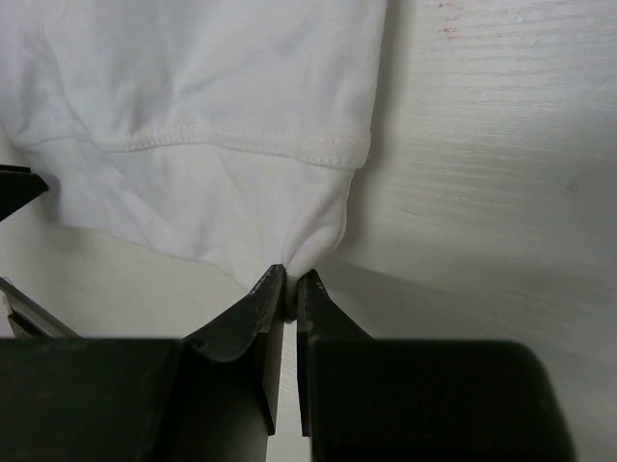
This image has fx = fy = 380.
nearest to cam (the spot at (310, 148)|the spot at (193, 278)) = spot at (310, 148)
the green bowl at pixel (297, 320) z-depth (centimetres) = not in view
the clothing at pixel (212, 97) depth value (centimetres) = 15.8
